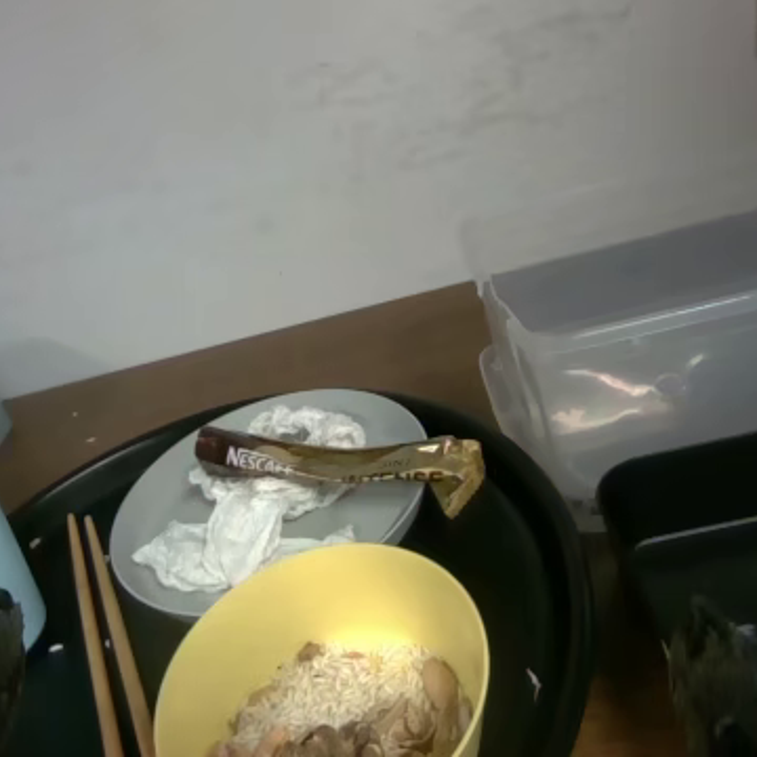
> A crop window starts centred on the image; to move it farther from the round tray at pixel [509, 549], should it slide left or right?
Left
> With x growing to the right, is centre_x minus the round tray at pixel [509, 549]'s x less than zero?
Yes
